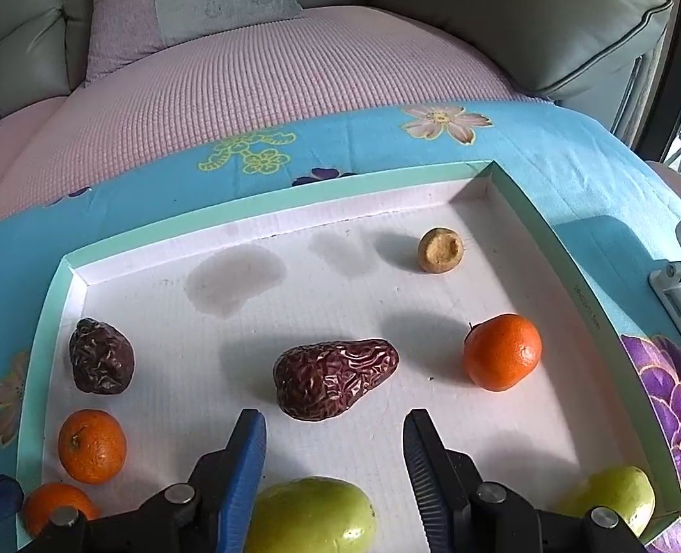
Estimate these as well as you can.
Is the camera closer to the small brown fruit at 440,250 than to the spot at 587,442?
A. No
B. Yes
A
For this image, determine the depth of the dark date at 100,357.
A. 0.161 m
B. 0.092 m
A
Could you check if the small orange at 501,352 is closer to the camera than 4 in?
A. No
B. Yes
A
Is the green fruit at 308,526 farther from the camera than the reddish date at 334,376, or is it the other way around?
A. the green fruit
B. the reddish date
B
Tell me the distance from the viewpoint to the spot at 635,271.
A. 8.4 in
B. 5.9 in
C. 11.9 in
A
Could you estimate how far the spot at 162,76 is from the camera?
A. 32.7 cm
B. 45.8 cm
B
